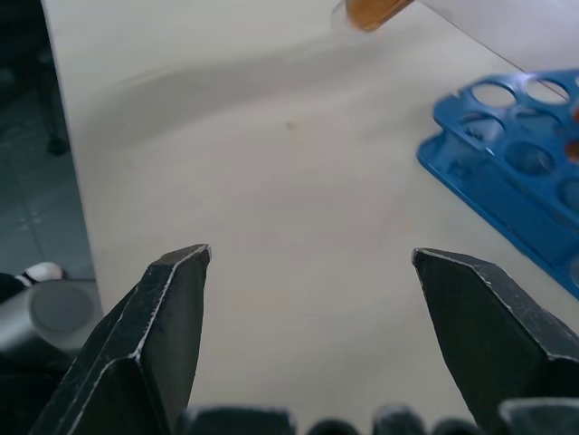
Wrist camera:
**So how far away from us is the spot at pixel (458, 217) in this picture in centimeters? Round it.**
25 centimeters

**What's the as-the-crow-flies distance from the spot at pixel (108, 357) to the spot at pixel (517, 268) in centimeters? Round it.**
25 centimeters

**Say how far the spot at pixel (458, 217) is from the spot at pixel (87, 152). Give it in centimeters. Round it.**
29 centimeters

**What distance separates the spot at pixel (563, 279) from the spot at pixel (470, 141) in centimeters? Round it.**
10 centimeters

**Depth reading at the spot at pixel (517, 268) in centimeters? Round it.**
23 centimeters

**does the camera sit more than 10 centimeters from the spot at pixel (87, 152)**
yep

